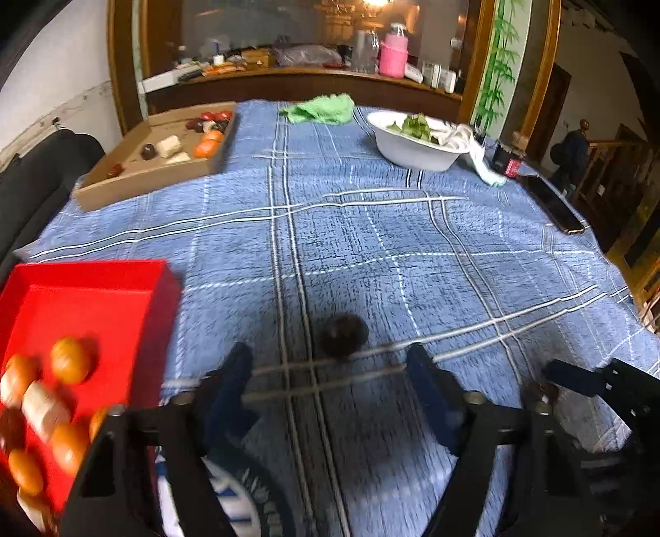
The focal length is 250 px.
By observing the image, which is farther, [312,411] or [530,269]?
[530,269]

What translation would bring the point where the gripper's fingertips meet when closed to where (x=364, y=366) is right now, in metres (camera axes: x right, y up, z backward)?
(0.020, -0.016, -0.011)

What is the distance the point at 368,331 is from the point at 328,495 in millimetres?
102

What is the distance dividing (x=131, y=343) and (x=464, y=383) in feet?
0.73

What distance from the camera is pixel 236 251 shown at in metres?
0.19

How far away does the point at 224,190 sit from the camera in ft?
0.78

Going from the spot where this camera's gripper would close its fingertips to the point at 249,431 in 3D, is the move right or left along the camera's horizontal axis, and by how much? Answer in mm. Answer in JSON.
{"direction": "left", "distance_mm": 41}

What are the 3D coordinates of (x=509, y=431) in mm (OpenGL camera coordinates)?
(54, -46, -52)

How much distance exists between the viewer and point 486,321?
0.17m

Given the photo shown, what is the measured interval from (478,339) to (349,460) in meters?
0.12

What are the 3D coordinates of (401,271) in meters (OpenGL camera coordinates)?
(0.055, 0.006, -0.188)

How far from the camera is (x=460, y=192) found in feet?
0.90

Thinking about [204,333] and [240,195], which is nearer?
[204,333]

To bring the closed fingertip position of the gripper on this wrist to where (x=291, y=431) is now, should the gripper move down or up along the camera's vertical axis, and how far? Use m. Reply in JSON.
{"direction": "down", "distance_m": 0.045}

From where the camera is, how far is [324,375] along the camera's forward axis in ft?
0.45

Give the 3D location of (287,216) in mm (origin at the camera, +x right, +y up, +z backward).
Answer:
(-37, 55, -219)

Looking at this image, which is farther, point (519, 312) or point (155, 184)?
point (155, 184)

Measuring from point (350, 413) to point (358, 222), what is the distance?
0.516 ft

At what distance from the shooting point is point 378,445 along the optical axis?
11.2cm

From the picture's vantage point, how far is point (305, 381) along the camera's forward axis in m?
0.13

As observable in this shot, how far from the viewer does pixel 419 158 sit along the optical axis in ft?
0.92

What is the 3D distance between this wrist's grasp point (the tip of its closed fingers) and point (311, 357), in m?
0.02

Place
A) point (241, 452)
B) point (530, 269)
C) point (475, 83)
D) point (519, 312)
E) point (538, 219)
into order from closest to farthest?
point (241, 452) → point (519, 312) → point (530, 269) → point (538, 219) → point (475, 83)

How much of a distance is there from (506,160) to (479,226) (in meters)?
0.25

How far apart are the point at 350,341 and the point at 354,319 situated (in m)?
0.01

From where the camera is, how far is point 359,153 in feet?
1.08

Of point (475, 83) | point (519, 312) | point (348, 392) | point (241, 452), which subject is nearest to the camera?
point (241, 452)
